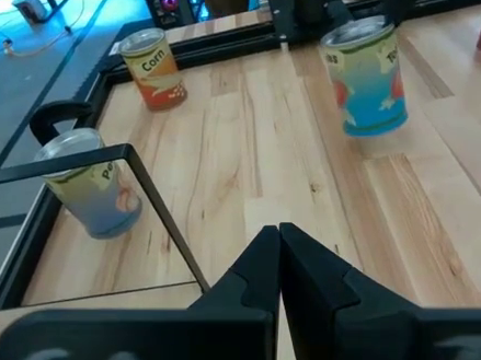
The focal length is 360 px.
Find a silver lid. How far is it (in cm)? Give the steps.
Pixel: (144, 38)
Edge pixels: (119, 48), (164, 35)
Size in pixels = sqrt((164 - 119)^2 + (48 - 35)^2) = 47 px
Real size: about 6.7 cm
Distance = focal length * real size / size in pixels = 360 * 6.7 / 47 = 51.3 cm
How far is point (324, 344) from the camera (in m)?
0.064
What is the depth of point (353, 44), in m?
0.307
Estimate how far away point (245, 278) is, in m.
0.070
